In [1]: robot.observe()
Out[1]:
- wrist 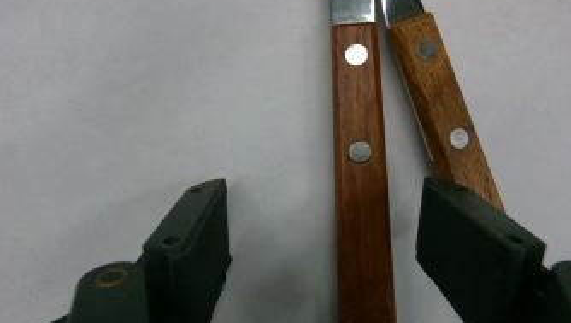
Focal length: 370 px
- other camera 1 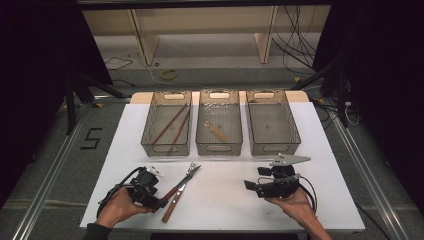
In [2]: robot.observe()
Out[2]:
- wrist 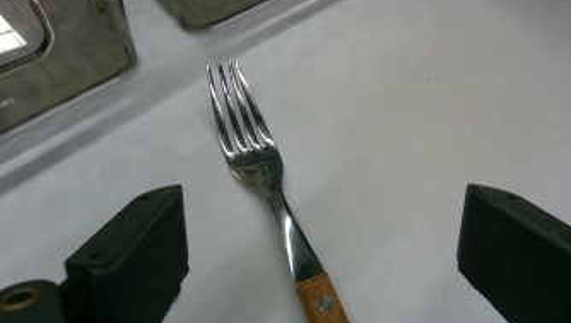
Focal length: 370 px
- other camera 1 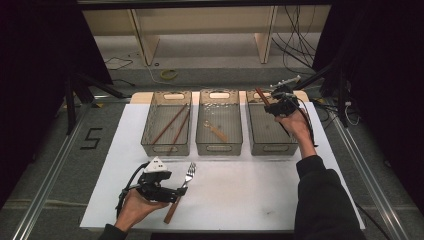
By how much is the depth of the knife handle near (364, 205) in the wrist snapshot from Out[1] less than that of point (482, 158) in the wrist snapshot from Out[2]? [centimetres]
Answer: 9 cm
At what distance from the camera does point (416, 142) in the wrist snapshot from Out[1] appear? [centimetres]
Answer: about 12 cm
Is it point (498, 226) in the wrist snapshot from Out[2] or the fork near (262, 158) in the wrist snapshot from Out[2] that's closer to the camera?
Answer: point (498, 226) in the wrist snapshot from Out[2]
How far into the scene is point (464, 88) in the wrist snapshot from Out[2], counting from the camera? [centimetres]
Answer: about 22 cm
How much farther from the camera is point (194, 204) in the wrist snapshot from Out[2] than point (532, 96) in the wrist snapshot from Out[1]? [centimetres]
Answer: 4 cm
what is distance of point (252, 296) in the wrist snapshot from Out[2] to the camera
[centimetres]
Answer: about 14 cm
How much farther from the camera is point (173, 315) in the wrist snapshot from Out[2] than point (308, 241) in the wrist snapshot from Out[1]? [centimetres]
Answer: 2 cm
